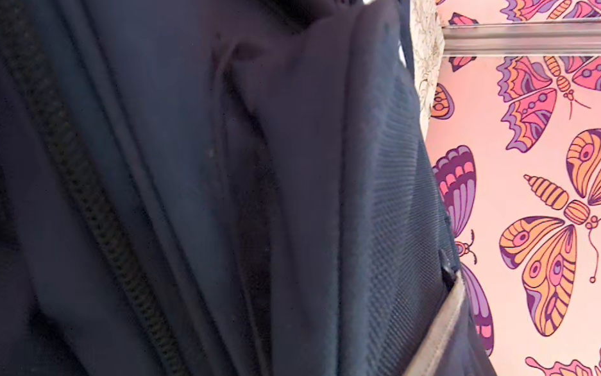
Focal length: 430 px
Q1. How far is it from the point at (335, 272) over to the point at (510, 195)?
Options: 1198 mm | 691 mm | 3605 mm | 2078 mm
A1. 691 mm

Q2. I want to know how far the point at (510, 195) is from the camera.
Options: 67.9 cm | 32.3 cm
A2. 67.9 cm

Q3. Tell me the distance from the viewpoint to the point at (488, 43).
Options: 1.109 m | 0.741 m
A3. 0.741 m

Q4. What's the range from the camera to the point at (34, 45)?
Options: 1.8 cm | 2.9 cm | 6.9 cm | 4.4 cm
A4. 6.9 cm

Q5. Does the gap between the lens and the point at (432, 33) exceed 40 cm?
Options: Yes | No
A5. Yes

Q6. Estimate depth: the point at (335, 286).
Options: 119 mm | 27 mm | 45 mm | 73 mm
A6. 73 mm

